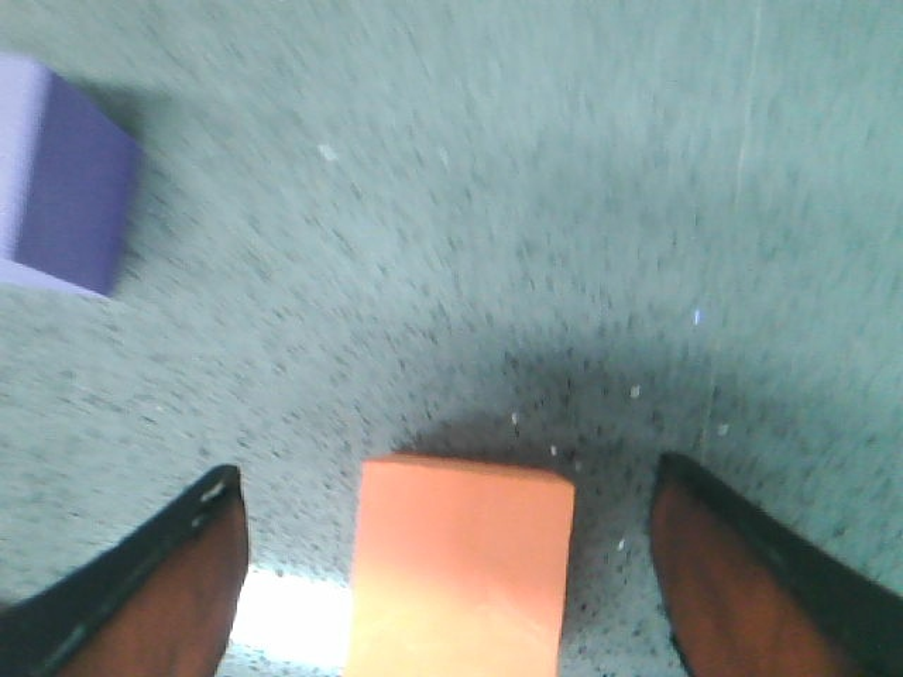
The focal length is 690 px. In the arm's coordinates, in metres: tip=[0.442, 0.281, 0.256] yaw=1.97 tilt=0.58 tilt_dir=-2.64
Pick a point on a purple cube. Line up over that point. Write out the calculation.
Purple cube: at (67, 161)
Going straight down, the gripper lands at: (481, 500)
Gap right in the picture ≈ -0.126 m
Gap up in the picture ≈ 0.104 m
Picture right, in the arm's axes = (cos(yaw), sin(yaw)) = (cos(1.97), sin(1.97)) = (-0.389, 0.921)
Picture up, in the arm's axes = (-sin(yaw), cos(yaw)) = (-0.921, -0.389)
Move = gap right * picture right + gap up * picture up = -0.126 * (-0.389, 0.921) + 0.104 * (-0.921, -0.389) = (-0.047, -0.157) m
Goal = tip + move = (0.442, 0.281) + (-0.047, -0.157) = (0.395, 0.124) m
Length of the move = sqrt((-0.047)^2 + (-0.157)^2) = 0.164 m
Lined up before moving (within 0.02 m)? 0.164 >= 0.02, so no
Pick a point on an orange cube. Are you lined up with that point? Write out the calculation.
Orange cube: at (459, 574)
Going straight down, the gripper lands at: (481, 500)
Gap right in the picture ≈ -0.006 m
Gap up in the picture ≈ -0.019 m
Picture right, in the arm's axes = (cos(yaw), sin(yaw)) = (cos(1.97), sin(1.97)) = (-0.389, 0.921)
Picture up, in the arm's axes = (-sin(yaw), cos(yaw)) = (-0.921, -0.389)
Move = gap right * picture right + gap up * picture up = -0.006 * (-0.389, 0.921) + (-0.019) * (-0.921, -0.389) = (0.020, 0.002) m
Goal = tip + move = (0.442, 0.281) + (0.020, 0.002) = (0.462, 0.283) m
Length of the move = sqrt(0.020^2 + 0.002^2) = 0.02010 m
Lined up (within 0.02 m)? 0.02010 >= 0.02, so no
